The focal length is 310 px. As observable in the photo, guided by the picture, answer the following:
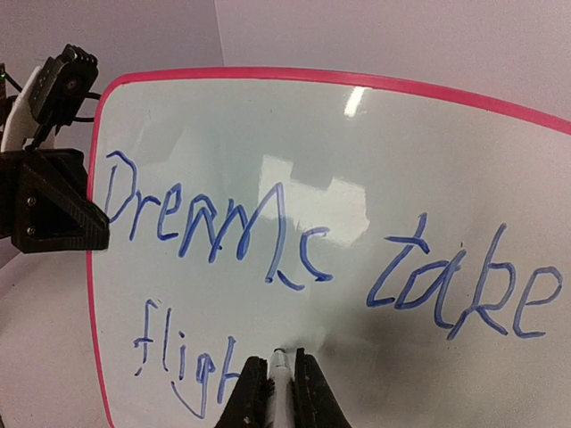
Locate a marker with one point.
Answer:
(278, 379)

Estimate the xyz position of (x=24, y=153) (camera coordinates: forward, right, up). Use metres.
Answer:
(0.161, -0.177, 0.042)

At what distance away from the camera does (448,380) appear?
4.27 inches

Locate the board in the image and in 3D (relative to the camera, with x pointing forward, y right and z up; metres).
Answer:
(375, 143), at (0.113, 0.037, 0.028)

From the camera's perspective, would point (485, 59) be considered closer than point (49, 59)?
No

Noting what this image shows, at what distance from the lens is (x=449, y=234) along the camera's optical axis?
0.106m

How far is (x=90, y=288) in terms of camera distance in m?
0.182

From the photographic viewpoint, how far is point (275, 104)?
12.6 cm

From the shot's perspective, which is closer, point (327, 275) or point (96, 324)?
point (327, 275)

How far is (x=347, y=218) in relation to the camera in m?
0.120

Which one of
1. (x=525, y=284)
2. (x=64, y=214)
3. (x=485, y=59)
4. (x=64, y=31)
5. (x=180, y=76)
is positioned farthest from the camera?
(x=64, y=31)

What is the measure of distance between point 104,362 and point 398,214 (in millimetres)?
223

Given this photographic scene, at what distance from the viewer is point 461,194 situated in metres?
0.103

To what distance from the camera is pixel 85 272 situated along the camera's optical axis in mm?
397

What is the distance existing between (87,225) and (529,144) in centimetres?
22.9

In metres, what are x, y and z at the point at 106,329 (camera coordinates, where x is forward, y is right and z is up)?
(0.182, -0.120, -0.081)

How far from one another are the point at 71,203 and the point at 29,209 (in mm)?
38

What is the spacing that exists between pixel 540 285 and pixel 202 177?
0.521ft

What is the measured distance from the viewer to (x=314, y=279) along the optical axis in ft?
0.416
